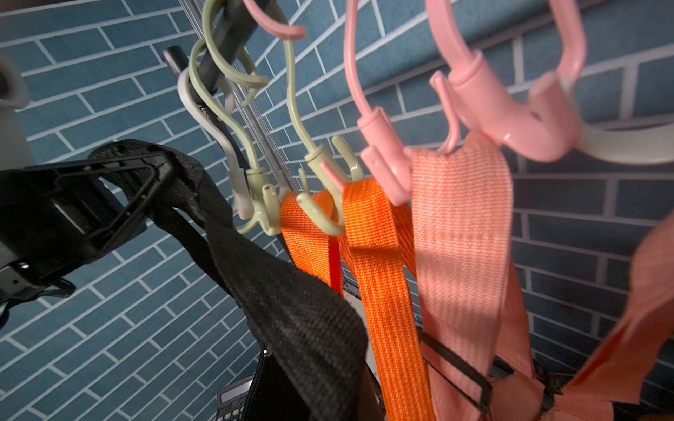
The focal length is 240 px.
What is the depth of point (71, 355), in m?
0.461
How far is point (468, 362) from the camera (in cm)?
11.8
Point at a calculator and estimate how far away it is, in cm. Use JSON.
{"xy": [232, 395], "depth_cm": 59.0}
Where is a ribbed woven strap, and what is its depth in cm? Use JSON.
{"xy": [375, 244], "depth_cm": 11.7}
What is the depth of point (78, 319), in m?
0.460
